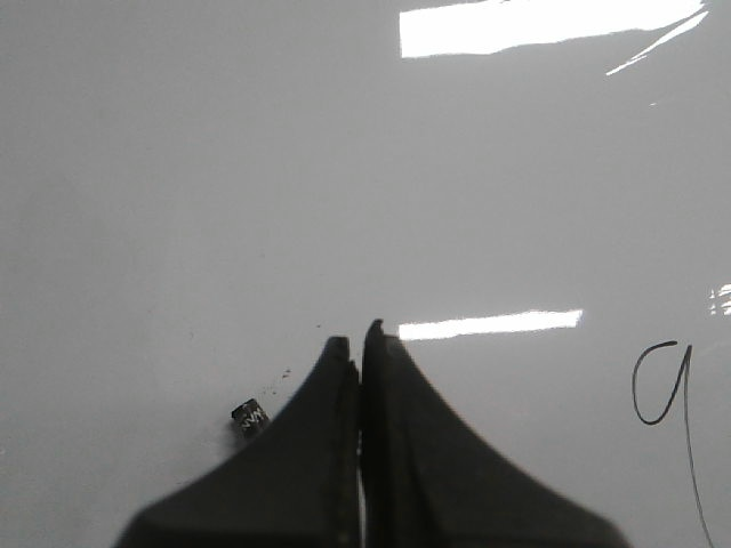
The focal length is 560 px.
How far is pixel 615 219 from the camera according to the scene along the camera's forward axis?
0.438 metres

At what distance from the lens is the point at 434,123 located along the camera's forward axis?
17.73 inches

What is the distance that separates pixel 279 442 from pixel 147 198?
0.398 metres

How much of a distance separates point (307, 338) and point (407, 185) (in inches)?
5.56

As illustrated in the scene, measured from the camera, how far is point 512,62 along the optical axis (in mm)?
460

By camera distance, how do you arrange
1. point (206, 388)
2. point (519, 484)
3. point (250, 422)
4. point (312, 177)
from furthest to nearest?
1. point (312, 177)
2. point (206, 388)
3. point (250, 422)
4. point (519, 484)

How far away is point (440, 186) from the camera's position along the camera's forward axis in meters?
0.441

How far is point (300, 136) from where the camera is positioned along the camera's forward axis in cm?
44.6

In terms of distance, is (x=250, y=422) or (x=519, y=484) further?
(x=250, y=422)

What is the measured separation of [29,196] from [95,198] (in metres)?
0.050

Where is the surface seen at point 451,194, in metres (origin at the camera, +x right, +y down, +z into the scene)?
(0.067, -0.043, 0.441)

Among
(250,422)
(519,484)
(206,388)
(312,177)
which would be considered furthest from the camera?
(312,177)

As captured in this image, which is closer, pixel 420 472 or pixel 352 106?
pixel 420 472

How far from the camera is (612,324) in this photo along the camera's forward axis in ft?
1.391

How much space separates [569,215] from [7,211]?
17.01 inches

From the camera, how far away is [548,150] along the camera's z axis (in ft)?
1.469

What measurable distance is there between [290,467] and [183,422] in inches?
14.73

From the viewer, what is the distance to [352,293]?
42.4 centimetres

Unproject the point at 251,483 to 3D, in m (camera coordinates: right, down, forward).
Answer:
(-0.012, 0.026, 0.061)

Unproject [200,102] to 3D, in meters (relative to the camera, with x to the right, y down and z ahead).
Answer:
(-0.132, -0.117, 0.449)

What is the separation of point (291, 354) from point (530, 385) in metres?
0.178

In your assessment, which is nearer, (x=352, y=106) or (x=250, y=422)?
(x=250, y=422)

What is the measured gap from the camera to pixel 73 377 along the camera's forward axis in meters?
0.409
